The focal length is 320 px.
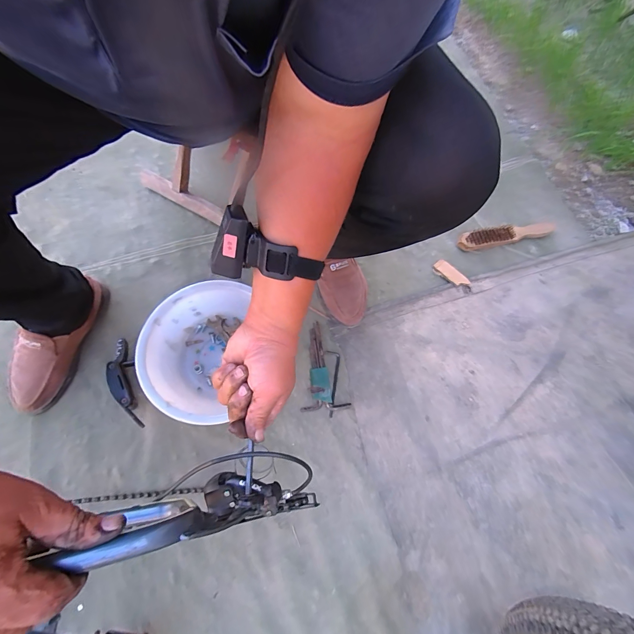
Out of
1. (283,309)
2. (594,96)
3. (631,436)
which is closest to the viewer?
(283,309)

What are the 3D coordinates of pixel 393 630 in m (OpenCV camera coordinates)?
(0.120, 0.489, 0.500)

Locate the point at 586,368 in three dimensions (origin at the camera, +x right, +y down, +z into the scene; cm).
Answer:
(56.4, 10.7, 65.0)

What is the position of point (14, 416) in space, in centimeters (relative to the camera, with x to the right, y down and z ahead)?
(-53.1, 17.5, 59.1)

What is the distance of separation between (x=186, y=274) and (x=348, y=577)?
63.5 cm

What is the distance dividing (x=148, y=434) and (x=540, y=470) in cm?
71.7

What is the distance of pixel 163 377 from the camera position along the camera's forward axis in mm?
567

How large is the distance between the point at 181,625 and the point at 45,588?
1.399 feet

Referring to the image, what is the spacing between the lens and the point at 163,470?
573 mm

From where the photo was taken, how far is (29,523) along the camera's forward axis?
0.213 metres

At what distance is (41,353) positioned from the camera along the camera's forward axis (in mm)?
569

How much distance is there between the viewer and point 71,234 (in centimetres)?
71.6

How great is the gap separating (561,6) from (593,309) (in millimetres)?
1240

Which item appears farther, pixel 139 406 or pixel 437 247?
pixel 437 247

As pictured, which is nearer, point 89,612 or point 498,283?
point 89,612

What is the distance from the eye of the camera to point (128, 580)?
0.516 meters

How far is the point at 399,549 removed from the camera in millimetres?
539

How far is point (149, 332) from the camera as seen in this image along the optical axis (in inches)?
22.44

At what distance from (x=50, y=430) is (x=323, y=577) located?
533 millimetres

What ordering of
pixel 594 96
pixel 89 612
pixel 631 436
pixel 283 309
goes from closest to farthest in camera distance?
pixel 283 309
pixel 89 612
pixel 631 436
pixel 594 96

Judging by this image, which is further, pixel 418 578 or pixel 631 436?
pixel 631 436

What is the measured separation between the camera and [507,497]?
567mm

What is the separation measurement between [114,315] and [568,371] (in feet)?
3.038
